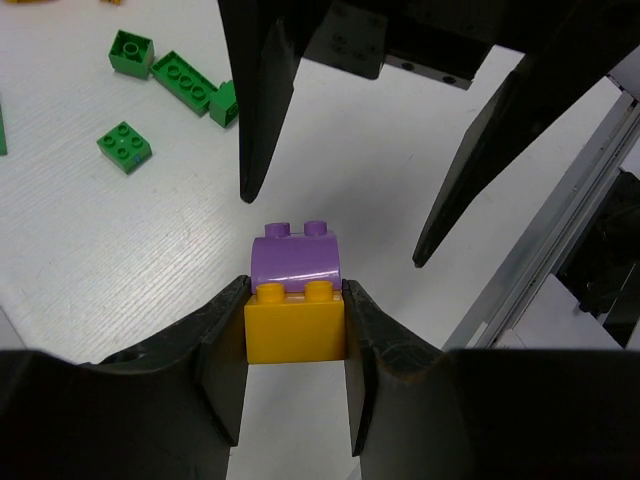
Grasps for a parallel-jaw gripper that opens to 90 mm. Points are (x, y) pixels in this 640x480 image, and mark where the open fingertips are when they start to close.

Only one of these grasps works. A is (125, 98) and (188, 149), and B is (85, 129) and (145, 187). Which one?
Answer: B

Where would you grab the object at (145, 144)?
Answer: [[104, 131], [147, 169]]

